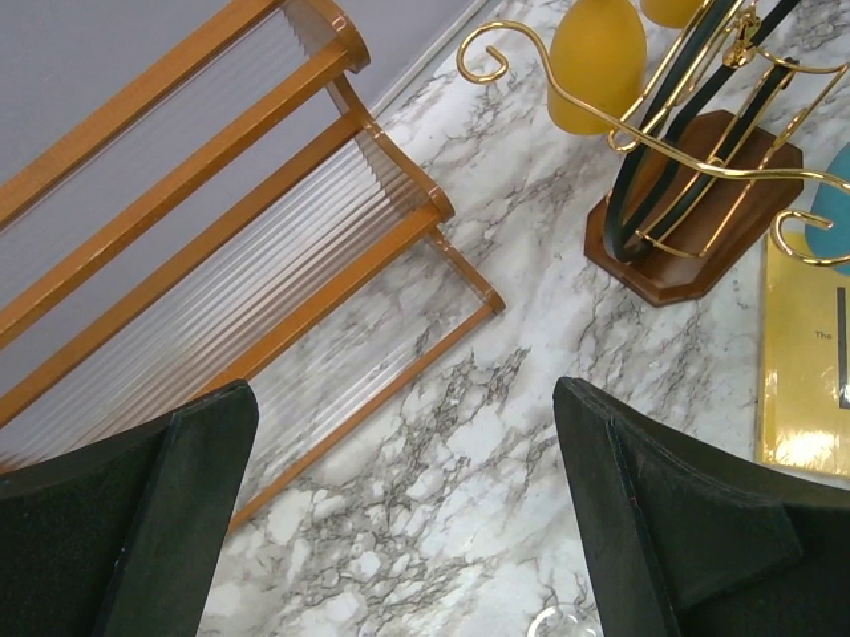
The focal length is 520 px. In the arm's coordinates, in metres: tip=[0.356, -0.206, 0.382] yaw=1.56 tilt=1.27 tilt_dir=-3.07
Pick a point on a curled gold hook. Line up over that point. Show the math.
Curled gold hook: pixel (500, 25)
Where the gripper would land: (514, 492)
Offset right in the picture ≈ 0.031 m, after correcting for the viewing angle (in raw pixels, the point is left of the landing spot)
Offset up in the picture ≈ 0.257 m
Picture right, in the arm's axes = (cos(yaw), sin(yaw)) = (cos(1.56), sin(1.56)) = (0.011, 1.000)
Picture up, in the arm's axes = (-sin(yaw), cos(yaw)) = (-1.000, 0.011)
Move = offset right * picture right + offset up * picture up = 0.031 * (0.011, 1.000) + 0.257 * (-1.000, 0.011) = (-0.257, 0.034) m
Target = tip + move = (0.356, -0.206) + (-0.257, 0.034) = (0.099, -0.172) m
Distance to move = sqrt((-0.257)^2 + 0.034^2) = 0.259 m
Lined up before moving (within 0.02 m)? 0.259 >= 0.02, so no
